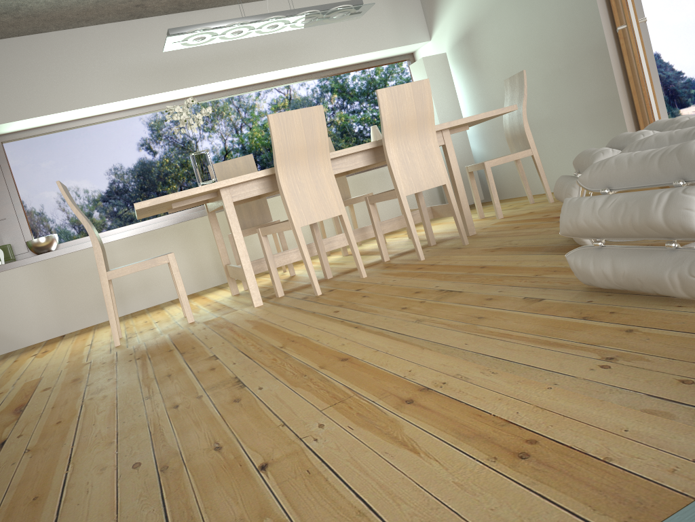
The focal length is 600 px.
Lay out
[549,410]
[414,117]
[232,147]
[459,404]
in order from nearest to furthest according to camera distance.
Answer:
[549,410], [459,404], [414,117], [232,147]

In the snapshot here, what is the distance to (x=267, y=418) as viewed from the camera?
1.58 m

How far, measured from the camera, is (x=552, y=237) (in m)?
3.06

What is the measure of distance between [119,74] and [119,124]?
554 mm

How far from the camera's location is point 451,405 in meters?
1.32

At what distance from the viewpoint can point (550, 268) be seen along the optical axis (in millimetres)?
2386

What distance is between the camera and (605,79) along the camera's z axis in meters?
4.50

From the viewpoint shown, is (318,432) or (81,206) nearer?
(318,432)

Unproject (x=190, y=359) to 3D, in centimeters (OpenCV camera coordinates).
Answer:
(-68, 50, 260)

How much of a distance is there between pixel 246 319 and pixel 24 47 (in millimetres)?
3387

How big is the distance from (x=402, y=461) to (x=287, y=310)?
6.65ft

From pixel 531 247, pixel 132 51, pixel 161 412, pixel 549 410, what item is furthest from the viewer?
pixel 132 51

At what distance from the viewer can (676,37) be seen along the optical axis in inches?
705

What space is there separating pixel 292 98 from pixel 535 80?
7.97ft

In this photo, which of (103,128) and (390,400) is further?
(103,128)

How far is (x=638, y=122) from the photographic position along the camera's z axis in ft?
14.6

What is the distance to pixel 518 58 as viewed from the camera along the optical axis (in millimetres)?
5258

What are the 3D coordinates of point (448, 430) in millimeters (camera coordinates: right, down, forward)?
(203, 375, 1204)

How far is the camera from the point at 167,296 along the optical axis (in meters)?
5.32

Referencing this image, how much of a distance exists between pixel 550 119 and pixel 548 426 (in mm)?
4458

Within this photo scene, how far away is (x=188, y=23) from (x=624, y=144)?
13.9 feet

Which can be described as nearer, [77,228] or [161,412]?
[161,412]

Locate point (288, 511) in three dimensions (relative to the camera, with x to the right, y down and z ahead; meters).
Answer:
(-0.11, 0.47, 1.06)
